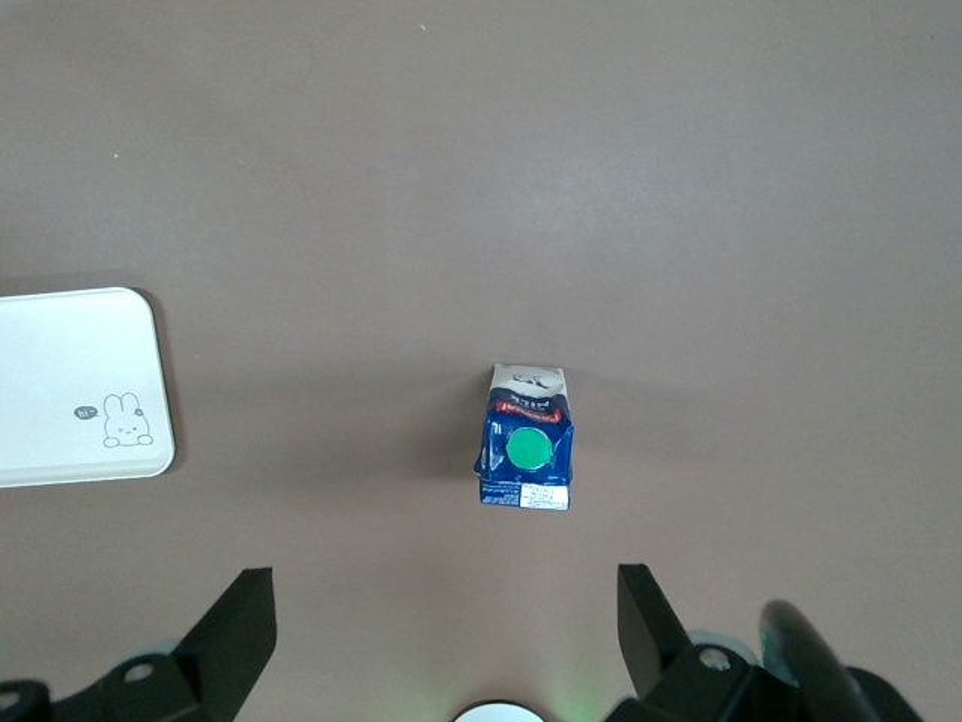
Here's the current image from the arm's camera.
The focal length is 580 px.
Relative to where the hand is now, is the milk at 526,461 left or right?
right

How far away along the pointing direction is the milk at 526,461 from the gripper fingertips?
about 282 millimetres

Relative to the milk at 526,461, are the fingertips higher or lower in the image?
lower

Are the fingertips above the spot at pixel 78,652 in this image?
yes

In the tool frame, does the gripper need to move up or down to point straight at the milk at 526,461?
down

